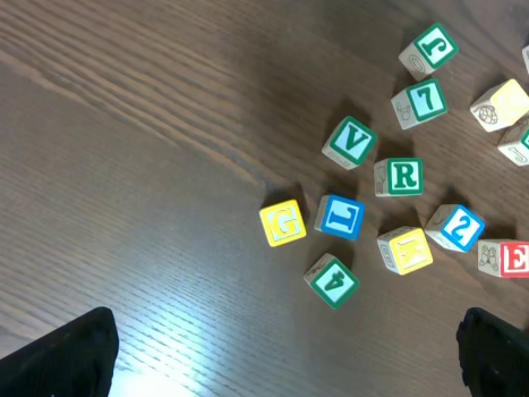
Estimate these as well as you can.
Q1. Determine whether the gripper lies to the right or left of the blue-edged block at (341, 211) in image coordinates.
A1. left

Q2. Tell me the move, in the camera's own directions (left/right, up/down, forward/back), that brings the blue-edged block at (341, 211) to where the yellow cube at (283, 224) is.
A2. 0.045 m left / 0.009 m down / 0.005 m back

